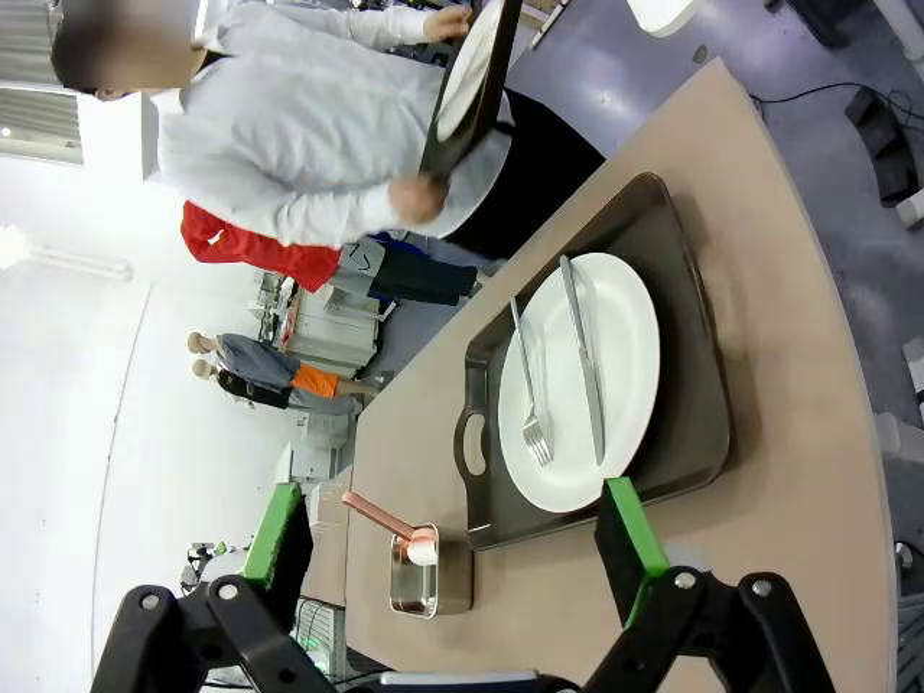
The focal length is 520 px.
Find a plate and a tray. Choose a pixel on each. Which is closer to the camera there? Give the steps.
Plate: at (617, 311), depth ~ 46.8 cm
Tray: at (682, 454), depth ~ 38.0 cm
Compare the depths: 38.0 < 46.8
Closer: tray
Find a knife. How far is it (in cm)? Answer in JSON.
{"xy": [592, 386], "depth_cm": 47.9}
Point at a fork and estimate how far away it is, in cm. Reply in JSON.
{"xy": [534, 436], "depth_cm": 54.4}
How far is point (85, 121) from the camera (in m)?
2.921
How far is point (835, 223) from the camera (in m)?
1.025
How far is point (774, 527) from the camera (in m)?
0.293
